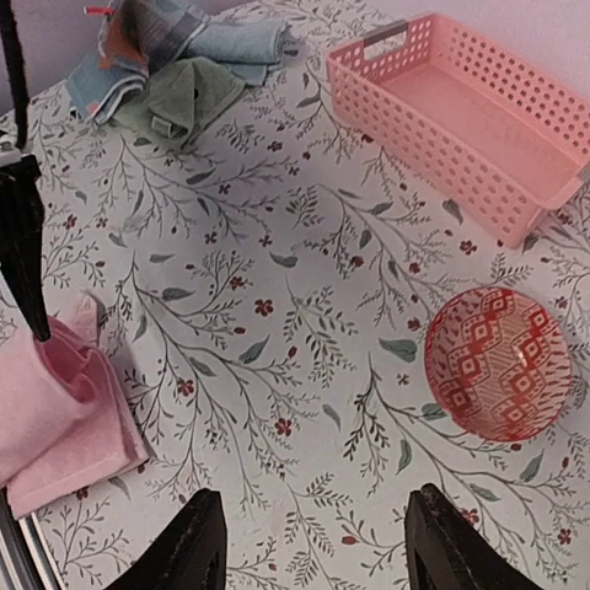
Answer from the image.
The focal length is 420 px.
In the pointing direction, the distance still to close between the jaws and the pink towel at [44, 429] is 131 mm.
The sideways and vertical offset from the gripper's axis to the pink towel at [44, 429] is 201 mm to the left and 117 mm down.
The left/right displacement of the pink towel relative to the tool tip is 201 mm to the left.
